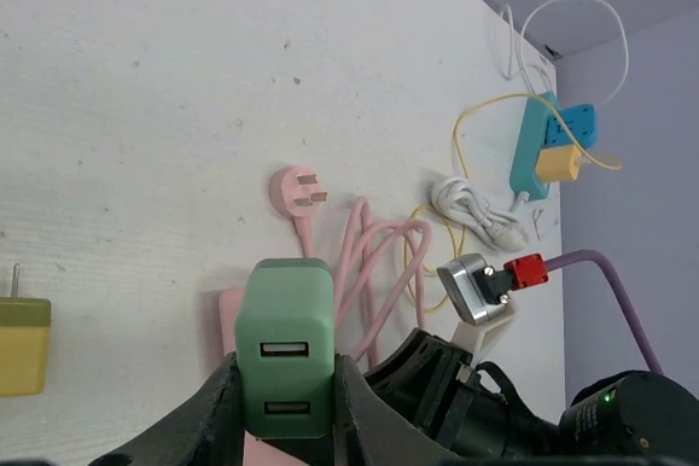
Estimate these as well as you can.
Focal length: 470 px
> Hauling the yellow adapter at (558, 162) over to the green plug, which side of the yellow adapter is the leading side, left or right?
left
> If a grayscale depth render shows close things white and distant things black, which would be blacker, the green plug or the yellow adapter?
the yellow adapter
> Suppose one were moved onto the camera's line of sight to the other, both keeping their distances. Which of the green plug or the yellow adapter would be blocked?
the yellow adapter
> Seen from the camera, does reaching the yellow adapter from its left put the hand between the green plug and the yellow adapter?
yes
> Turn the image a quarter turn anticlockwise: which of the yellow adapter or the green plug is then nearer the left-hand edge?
the yellow adapter
